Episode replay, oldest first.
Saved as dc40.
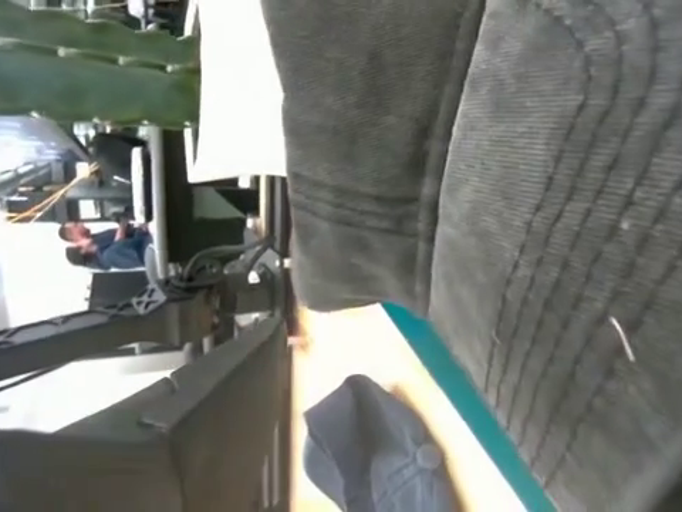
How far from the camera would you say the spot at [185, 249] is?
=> Somewhere near 953 mm.
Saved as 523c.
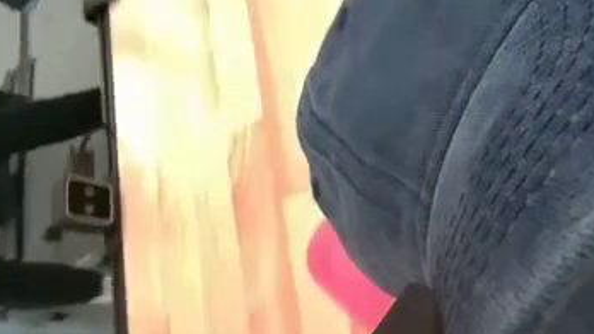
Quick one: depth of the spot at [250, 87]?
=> That's 494 mm.
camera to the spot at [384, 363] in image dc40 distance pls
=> It's 383 mm away.
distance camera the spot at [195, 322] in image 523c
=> I'd say 470 mm.
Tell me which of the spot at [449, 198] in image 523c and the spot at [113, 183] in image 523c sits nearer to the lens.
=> The spot at [449, 198] in image 523c is nearer.
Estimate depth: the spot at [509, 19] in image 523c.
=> The camera is 107 mm from the spot at [509, 19] in image 523c.
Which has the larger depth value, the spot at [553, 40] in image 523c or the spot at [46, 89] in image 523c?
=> I think the spot at [46, 89] in image 523c.
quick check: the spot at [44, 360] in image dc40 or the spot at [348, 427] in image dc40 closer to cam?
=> The spot at [348, 427] in image dc40 is closer.
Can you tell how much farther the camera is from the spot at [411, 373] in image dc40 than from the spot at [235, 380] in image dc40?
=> by 266 mm
